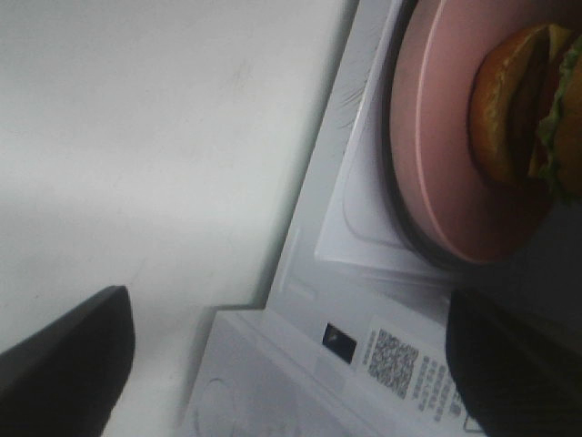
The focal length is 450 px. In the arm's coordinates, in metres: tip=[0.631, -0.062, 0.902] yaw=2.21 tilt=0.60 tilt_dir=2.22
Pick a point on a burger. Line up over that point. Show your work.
Burger: at (526, 99)
Where the gripper would land: (123, 175)
Gap right in the picture ~ 0.239 m
Gap up in the picture ~ 0.032 m
Picture right, in the arm's axes = (cos(yaw), sin(yaw)) = (cos(2.21), sin(2.21)) = (-0.597, 0.803)
Picture up, in the arm's axes = (-sin(yaw), cos(yaw)) = (-0.803, -0.597)
Move = gap right * picture right + gap up * picture up = 0.239 * (-0.597, 0.803) + 0.032 * (-0.803, -0.597) = (-0.168, 0.173) m
New position = tip + move = (0.631, -0.062) + (-0.168, 0.173) = (0.463, 0.111) m
Length of the move = sqrt((-0.168)**2 + 0.173**2) = 0.241 m
Already lined up (within 0.02 m)? 0.241 >= 0.02, so no
